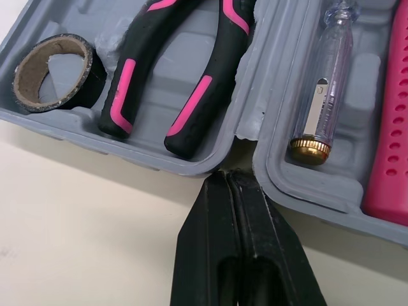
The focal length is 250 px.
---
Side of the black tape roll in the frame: left.
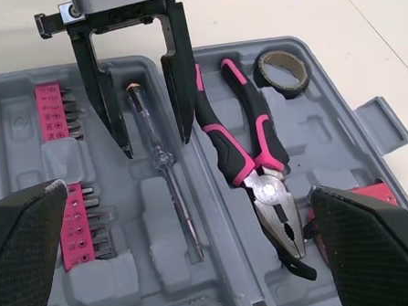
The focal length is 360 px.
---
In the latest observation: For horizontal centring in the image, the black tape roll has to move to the left.
